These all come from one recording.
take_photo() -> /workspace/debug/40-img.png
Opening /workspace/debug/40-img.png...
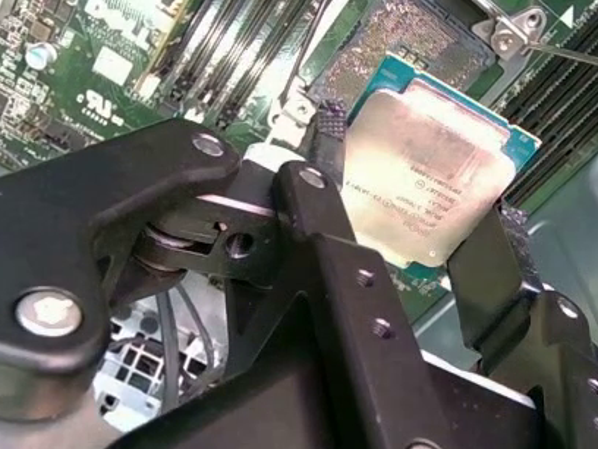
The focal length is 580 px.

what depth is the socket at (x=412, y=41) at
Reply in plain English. By my estimate, the socket at (x=412, y=41) is 22.2 cm from the camera.
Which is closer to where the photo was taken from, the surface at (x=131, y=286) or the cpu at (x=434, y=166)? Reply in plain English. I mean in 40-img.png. For the surface at (x=131, y=286) versus the cpu at (x=434, y=166), closer to the camera is the surface at (x=131, y=286).
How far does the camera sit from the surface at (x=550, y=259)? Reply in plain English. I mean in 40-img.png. The camera depth at the surface at (x=550, y=259) is 23.5 cm.
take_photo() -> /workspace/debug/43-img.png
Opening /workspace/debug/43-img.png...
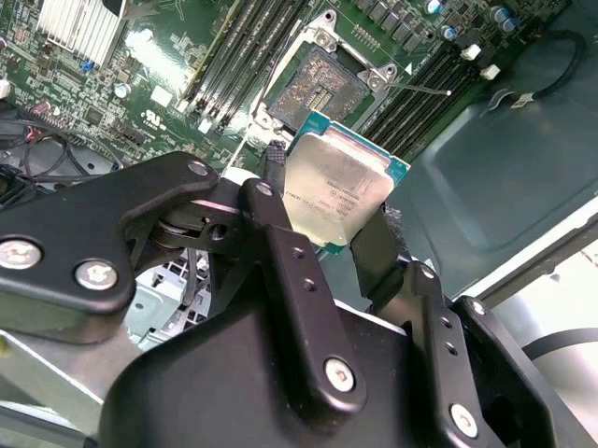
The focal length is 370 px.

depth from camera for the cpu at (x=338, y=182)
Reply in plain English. The cpu at (x=338, y=182) is at a depth of 14.4 cm.
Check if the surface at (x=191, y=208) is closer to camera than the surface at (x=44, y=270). no
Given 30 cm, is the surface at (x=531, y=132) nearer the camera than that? yes
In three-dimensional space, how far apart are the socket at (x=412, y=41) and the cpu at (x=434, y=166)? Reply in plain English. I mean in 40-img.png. The distance of the socket at (x=412, y=41) from the cpu at (x=434, y=166) is about 10.0 cm.
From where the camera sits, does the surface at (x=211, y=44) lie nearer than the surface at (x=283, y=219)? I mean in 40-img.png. no
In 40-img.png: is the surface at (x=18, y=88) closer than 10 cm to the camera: no
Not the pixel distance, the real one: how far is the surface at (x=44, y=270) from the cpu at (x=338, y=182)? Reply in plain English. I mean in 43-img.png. Going straight from the surface at (x=44, y=270) to the cpu at (x=338, y=182) covers 10.5 cm.
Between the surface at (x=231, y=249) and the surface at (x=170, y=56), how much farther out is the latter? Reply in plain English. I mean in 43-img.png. Relative to the camera, the surface at (x=170, y=56) is deeper than the surface at (x=231, y=249) by 14.8 cm.
